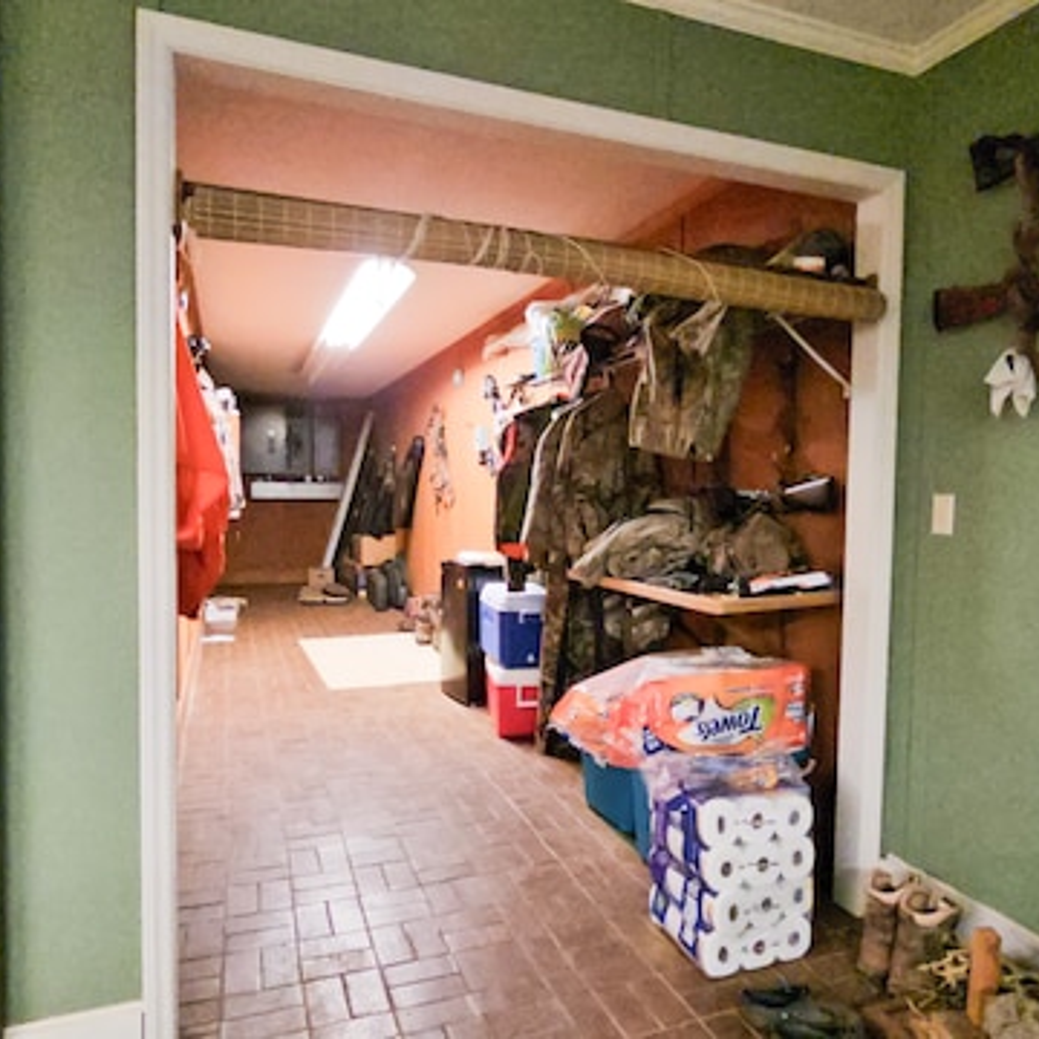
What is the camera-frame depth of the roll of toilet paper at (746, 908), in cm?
204.3
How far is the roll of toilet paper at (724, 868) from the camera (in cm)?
202.4
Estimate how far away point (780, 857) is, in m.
2.09
